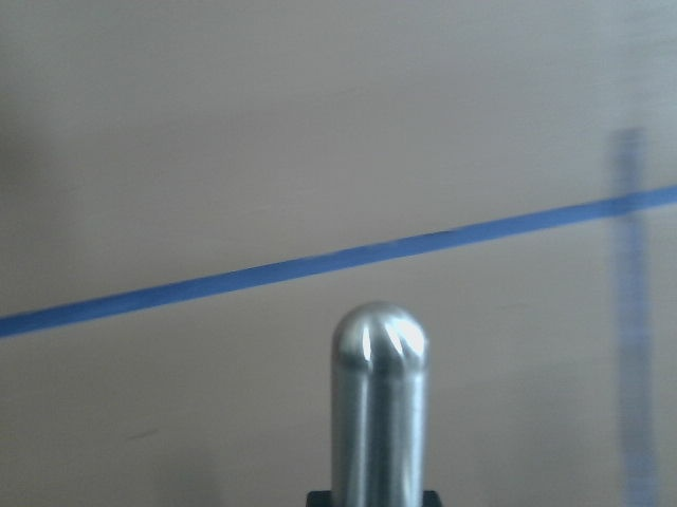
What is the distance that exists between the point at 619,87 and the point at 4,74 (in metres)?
0.330

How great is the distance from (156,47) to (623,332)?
0.309 metres

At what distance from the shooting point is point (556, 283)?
0.947 ft

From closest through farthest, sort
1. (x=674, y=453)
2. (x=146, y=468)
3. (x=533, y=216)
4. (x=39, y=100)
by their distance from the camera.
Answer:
1. (x=39, y=100)
2. (x=146, y=468)
3. (x=533, y=216)
4. (x=674, y=453)

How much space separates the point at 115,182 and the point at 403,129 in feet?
0.505

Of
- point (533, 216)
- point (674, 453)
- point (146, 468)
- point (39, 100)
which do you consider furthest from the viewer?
point (674, 453)

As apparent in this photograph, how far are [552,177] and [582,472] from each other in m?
0.181

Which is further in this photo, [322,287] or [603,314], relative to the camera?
[603,314]

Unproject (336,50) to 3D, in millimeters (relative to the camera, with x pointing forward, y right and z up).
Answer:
(262, -1, 110)

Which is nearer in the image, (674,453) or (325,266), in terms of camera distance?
(325,266)

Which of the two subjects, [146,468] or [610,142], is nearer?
[146,468]

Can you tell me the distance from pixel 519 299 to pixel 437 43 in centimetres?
15.2

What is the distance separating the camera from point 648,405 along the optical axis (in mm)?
305

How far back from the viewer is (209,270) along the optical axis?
10.30 inches

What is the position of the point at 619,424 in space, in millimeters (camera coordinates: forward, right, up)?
(302, 172, -103)

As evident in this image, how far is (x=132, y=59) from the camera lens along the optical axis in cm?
24.8

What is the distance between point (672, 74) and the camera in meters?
0.290

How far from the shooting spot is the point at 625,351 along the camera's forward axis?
29.9 cm

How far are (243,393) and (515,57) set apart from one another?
0.789 ft

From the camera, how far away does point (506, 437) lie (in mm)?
291

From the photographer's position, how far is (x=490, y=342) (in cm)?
28.6

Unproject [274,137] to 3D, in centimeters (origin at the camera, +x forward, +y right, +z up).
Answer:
(26.1, -3.4, 6.3)

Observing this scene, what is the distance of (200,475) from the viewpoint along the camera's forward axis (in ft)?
0.881
